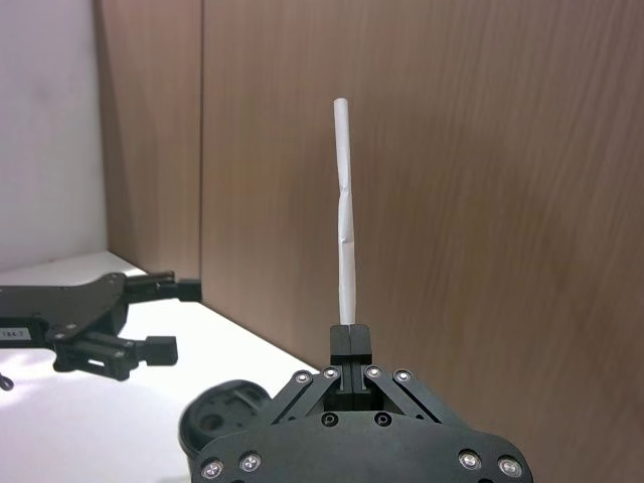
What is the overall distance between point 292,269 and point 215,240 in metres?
0.181

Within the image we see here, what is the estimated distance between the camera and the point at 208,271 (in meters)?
0.724

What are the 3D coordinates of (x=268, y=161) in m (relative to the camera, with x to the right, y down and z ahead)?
(-0.081, -0.117, 0.578)

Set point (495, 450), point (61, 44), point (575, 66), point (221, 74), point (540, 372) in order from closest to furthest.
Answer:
point (495, 450) < point (575, 66) < point (540, 372) < point (221, 74) < point (61, 44)

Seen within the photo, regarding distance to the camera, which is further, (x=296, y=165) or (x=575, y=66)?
(x=296, y=165)

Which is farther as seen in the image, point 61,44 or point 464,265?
point 61,44

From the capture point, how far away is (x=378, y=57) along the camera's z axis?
1.438 feet

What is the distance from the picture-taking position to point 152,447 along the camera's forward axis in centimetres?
42.9

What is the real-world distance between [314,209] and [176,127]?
33.3 cm

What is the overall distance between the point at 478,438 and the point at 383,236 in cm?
38.3

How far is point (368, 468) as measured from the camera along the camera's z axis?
97 millimetres

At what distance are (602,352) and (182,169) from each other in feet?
2.172

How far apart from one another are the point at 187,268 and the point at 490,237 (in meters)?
0.566

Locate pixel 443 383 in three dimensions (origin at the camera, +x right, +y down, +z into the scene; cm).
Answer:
(14.3, 17.0, 47.1)

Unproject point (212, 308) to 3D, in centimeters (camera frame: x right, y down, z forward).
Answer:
(-20.7, 12.5, 73.6)

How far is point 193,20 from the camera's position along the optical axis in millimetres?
616

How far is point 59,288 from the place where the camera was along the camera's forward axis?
29.5cm

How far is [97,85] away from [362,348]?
909mm

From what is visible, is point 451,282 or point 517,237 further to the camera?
point 451,282

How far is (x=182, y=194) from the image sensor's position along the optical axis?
0.727 metres

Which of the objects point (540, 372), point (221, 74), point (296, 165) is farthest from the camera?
point (221, 74)

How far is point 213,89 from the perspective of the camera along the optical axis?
0.621 meters

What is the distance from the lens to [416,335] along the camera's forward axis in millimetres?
480
